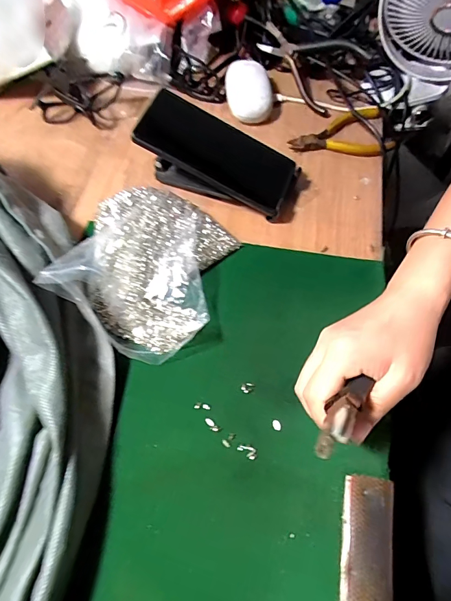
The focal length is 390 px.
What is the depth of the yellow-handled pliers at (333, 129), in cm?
47.2
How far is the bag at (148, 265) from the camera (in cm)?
36.9
